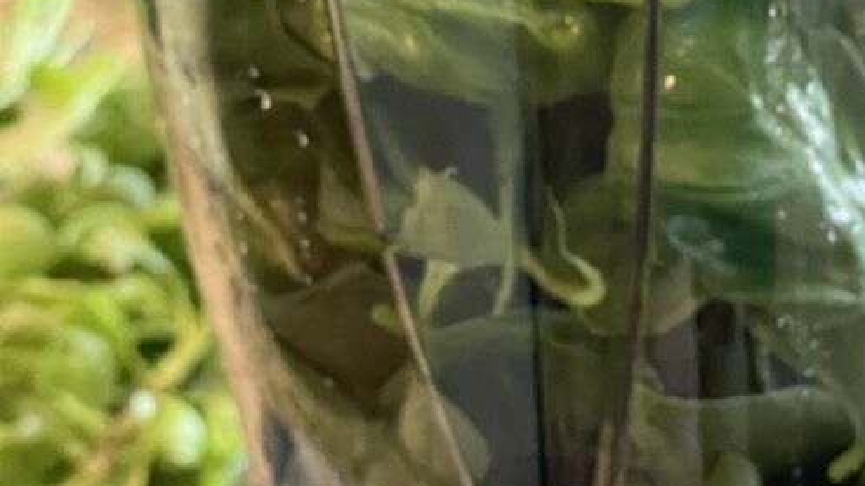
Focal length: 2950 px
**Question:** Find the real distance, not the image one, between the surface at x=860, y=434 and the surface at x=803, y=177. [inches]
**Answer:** roughly 1.8 inches

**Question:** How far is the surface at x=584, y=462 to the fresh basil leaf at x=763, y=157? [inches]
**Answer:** roughly 2.5 inches

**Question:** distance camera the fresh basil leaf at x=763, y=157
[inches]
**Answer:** roughly 16.6 inches

